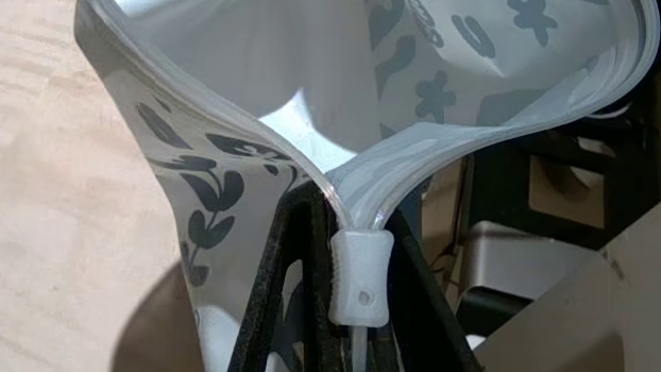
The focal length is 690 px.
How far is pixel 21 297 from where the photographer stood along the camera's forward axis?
0.919ft

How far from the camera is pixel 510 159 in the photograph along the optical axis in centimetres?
52.1

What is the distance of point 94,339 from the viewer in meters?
0.280

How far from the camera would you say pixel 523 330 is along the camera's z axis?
13.45 inches

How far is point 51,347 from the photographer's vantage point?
10.76 inches

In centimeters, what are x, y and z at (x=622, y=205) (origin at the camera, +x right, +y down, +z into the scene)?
(21.4, 1.5, 52.8)

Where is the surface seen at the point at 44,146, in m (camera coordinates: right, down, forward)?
(-0.136, -0.019, 0.319)

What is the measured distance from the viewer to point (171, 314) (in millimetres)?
296

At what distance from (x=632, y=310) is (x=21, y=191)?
0.257 m

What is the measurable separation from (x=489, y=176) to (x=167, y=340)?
292 mm

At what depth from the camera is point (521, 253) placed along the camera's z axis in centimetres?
47.1

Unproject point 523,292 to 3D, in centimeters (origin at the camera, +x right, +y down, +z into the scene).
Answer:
(12.3, 7.0, 45.3)

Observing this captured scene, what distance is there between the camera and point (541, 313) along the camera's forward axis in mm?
326

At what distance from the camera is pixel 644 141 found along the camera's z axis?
1.817ft
